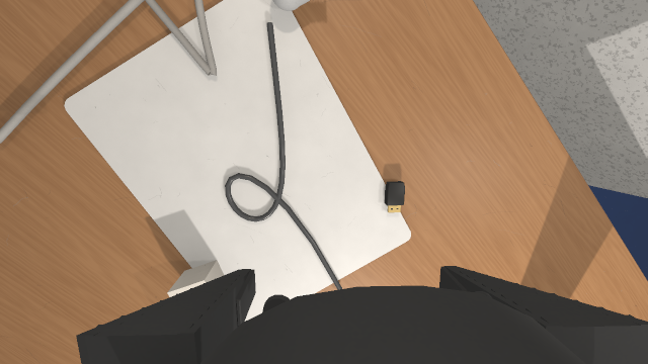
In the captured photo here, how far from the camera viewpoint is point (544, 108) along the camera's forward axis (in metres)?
0.653

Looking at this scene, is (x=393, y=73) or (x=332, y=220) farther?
(x=332, y=220)

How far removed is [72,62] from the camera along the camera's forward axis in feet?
0.806

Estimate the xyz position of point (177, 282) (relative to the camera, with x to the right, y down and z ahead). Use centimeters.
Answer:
(-15.2, 10.4, 28.1)

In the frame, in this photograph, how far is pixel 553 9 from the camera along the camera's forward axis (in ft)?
1.553

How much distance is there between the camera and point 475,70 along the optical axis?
0.285 meters

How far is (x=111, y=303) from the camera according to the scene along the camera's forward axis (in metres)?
0.310

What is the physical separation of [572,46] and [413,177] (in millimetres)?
464

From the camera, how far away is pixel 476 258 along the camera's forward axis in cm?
33.4

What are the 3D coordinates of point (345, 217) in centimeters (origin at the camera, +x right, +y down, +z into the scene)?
(2.5, 4.1, 30.6)

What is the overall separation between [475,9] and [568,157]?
20.0 cm

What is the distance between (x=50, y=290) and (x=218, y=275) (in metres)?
0.190

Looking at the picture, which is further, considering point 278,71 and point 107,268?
point 107,268

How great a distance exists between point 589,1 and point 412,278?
20.08 inches

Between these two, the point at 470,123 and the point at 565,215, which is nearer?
the point at 470,123

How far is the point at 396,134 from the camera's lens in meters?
0.293

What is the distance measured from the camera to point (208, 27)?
0.254m
